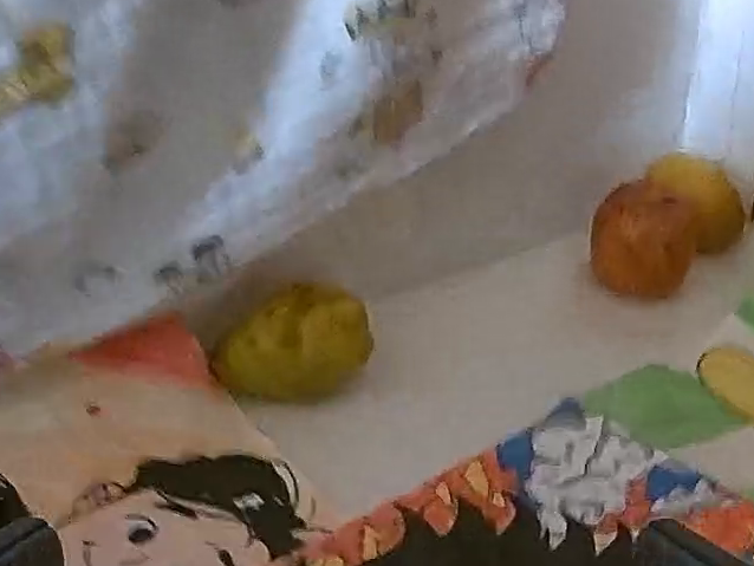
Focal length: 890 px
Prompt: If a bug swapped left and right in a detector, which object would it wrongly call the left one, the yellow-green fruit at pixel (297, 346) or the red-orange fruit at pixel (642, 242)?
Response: The red-orange fruit.

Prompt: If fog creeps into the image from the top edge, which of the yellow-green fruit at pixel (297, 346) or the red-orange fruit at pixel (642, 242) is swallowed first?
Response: The red-orange fruit.

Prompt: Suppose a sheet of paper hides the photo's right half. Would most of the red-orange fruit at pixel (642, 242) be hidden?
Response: Yes.

